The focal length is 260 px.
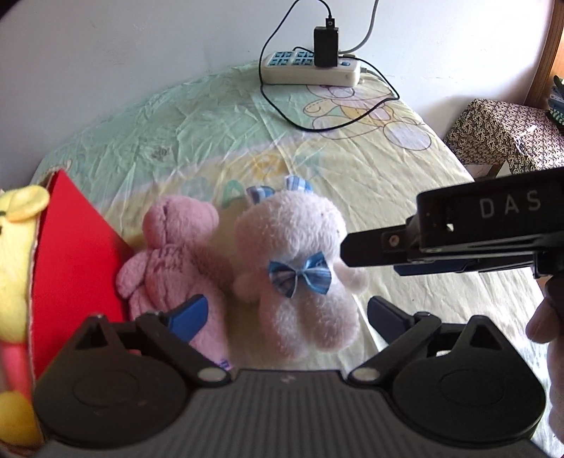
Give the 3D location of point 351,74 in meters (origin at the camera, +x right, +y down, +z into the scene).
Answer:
(0.095, -0.251, 0.348)

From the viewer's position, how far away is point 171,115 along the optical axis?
0.373 meters

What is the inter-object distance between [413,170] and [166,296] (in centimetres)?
27.3

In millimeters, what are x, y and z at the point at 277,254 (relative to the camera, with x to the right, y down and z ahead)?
(-8, 13, 162)

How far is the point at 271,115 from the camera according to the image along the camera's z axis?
0.337 metres

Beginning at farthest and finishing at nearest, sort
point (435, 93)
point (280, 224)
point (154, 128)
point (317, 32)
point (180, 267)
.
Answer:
point (435, 93) → point (154, 128) → point (317, 32) → point (180, 267) → point (280, 224)

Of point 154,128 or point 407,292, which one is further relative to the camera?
point 154,128

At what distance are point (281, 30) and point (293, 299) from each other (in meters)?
0.510

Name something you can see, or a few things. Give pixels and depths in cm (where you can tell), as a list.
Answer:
- power strip (309, 68): 35.5 cm
- white plush rabbit (300, 278): 16.6 cm
- yellow toy (16, 253)
- red box (74, 261): 12.9 cm
- pink plush bear (176, 253): 18.8 cm
- bed (388, 168): 27.0 cm

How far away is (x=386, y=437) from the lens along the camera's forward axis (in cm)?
3.7

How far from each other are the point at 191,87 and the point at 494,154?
2.739 ft

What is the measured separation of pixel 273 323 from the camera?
161 millimetres

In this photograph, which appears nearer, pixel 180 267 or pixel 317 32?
pixel 180 267

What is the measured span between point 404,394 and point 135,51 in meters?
0.588

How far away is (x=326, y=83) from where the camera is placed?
1.215 ft

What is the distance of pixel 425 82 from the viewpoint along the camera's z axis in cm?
57.3

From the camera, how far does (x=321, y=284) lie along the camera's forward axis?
163mm

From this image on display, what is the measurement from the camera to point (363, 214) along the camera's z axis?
0.241m
